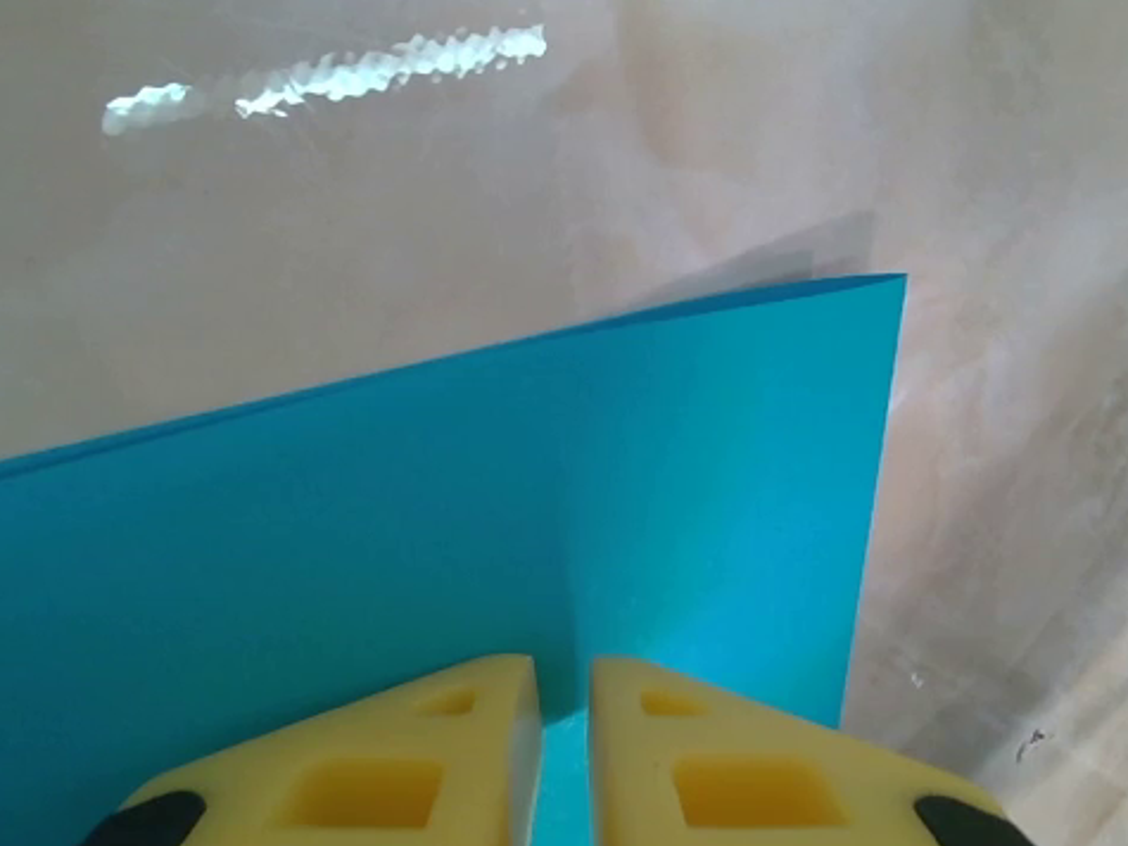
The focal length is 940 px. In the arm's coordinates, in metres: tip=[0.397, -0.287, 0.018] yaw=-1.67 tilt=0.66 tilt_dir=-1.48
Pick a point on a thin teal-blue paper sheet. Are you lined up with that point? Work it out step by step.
Thin teal-blue paper sheet: at (60, 623)
Spot straight below the gripper: (549, 691)
Offset right in the picture ≈ -0.041 m
Offset up in the picture ≈ 0.024 m
Picture right, in the arm's axes = (cos(yaw), sin(yaw)) = (cos(-1.67), sin(-1.67)) = (-0.099, -0.995)
Picture up, in the arm's axes = (-sin(yaw), cos(yaw)) = (0.995, -0.099)
Move = offset right × picture right + offset up × picture up = -0.041 × (-0.099, -0.995) + 0.024 × (0.995, -0.099) = (0.028, 0.038) m
New position = tip + move = (0.397, -0.287) + (0.028, 0.038) = (0.425, -0.249) m
Length of the move = √(0.028² + 0.038²) = 0.047 m
Lined up (within 0.02 m)? 0.047 ≥ 0.02, so no
